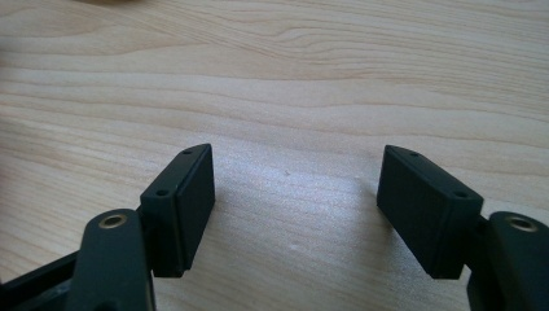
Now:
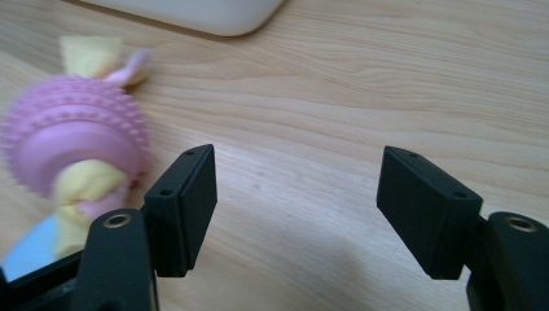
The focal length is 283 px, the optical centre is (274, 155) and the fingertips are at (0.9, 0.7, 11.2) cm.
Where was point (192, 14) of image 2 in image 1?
out of view
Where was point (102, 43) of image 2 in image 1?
out of view
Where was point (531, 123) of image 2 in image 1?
[477, 85]
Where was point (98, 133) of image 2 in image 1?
out of view
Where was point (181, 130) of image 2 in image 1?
[41, 128]
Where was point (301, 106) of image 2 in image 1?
[206, 84]
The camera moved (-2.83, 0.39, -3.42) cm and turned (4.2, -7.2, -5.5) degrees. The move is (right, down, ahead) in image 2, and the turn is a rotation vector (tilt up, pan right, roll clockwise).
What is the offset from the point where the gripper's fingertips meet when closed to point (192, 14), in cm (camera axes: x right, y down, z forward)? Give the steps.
Same point in image 1: out of view, so can't triangulate
Depth by eye ~ 19.7 cm
Right of the camera = (x - centre x) * depth / focal length = (192 - 274) * 19.7 / 283 = -5.7 cm
Down from the camera = (y - centre y) * depth / focal length = (14 - 155) * 19.7 / 283 = -9.8 cm
From the fingertips = (right, down, depth) - fingertips = (-5.7, -9.8, 19.7) - (0.9, 0.7, 11.2) = (-6.6, -10.5, 8.5) cm
If I closed now, would that point be between the fingertips? no
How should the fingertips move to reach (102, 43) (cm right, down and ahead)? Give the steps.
Same point in image 1: out of view, so can't triangulate
Depth by eye ~ 16.9 cm
Right of the camera = (x - centre x) * depth / focal length = (102 - 274) * 16.9 / 283 = -10.3 cm
Down from the camera = (y - centre y) * depth / focal length = (43 - 155) * 16.9 / 283 = -6.7 cm
From the fingertips = (right, down, depth) - fingertips = (-10.3, -6.7, 16.9) - (0.9, 0.7, 11.2) = (-11.2, -7.4, 5.7) cm
If I closed now, would that point be between the fingertips? no
